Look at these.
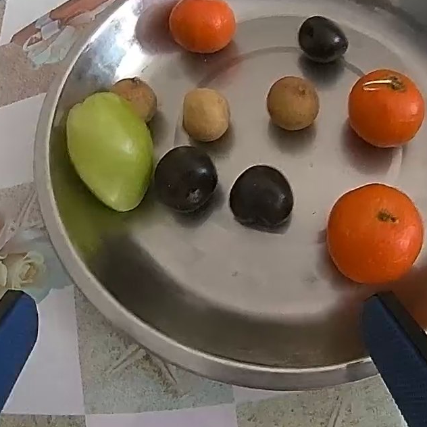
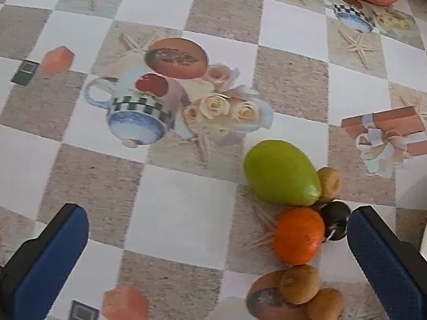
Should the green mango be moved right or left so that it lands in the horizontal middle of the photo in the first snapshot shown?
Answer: right
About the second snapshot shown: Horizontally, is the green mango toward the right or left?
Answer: right
